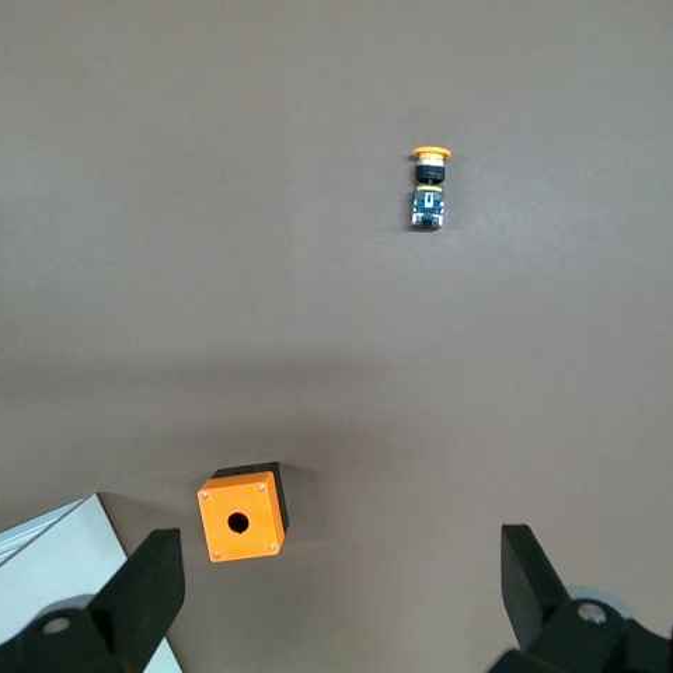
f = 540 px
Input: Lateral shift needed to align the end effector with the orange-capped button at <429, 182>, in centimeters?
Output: 7 centimetres to the right.
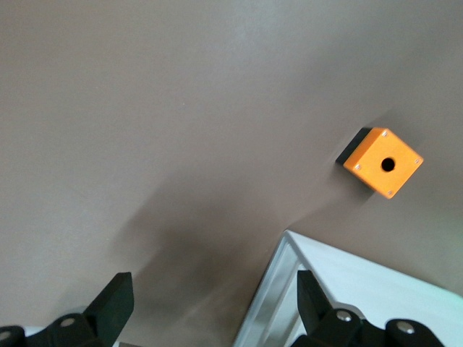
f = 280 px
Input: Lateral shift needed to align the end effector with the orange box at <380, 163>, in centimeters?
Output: 22 centimetres to the right.
